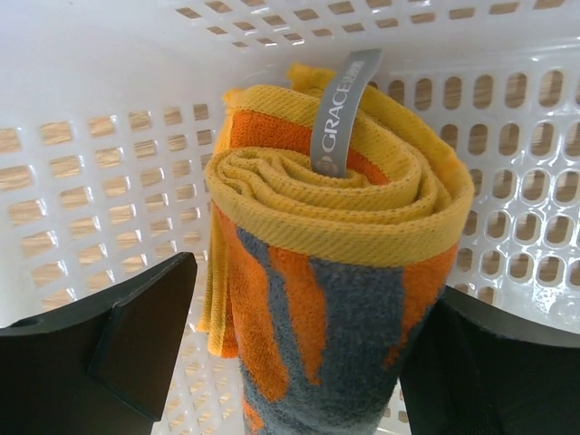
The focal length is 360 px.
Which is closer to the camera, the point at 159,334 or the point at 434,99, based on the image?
the point at 159,334

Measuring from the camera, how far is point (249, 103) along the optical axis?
11.8cm

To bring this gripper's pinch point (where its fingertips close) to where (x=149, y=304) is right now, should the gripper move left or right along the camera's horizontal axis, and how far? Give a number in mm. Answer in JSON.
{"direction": "left", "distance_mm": 39}

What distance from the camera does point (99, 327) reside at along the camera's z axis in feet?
0.253

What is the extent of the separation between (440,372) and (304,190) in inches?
2.27

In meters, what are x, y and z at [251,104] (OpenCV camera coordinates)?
(-0.013, -0.037, 0.118)

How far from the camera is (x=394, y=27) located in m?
0.121

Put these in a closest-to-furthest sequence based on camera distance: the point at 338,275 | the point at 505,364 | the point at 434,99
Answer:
1. the point at 505,364
2. the point at 338,275
3. the point at 434,99

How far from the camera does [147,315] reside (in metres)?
0.102

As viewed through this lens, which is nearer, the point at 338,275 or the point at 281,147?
the point at 338,275

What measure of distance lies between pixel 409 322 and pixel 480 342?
0.020 metres

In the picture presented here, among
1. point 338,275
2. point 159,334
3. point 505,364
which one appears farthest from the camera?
point 159,334

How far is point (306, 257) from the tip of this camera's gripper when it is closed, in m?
0.066

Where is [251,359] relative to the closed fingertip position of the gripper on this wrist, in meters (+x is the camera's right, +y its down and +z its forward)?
(-0.009, 0.025, -0.042)

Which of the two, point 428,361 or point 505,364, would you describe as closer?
point 505,364

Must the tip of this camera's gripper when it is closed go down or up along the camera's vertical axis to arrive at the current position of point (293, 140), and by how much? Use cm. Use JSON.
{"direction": "up", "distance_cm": 4.2}

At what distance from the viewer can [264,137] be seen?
11.7cm

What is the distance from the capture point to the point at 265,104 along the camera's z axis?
116 mm

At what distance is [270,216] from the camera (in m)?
0.085

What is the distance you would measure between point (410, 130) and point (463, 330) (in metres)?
0.061

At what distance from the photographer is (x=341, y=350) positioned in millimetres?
91

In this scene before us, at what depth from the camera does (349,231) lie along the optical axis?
0.080m

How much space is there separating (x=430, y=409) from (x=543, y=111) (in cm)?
10.4

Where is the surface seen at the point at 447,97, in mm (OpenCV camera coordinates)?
(58, -45, 131)

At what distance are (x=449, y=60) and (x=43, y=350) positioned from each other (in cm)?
14.3

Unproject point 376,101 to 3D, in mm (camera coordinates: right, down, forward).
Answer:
(28, -37, 115)
